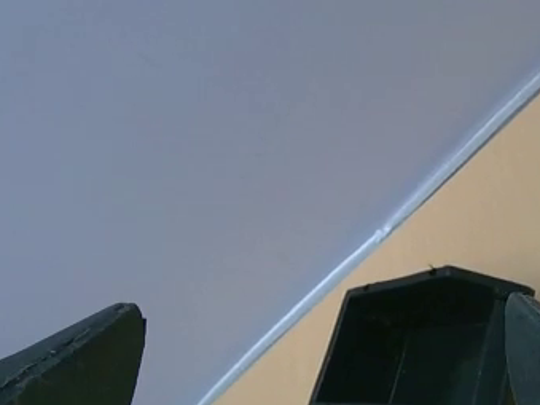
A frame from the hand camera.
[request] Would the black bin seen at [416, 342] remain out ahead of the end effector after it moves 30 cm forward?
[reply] nope
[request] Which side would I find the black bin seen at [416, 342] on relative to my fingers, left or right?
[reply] Easy: right.
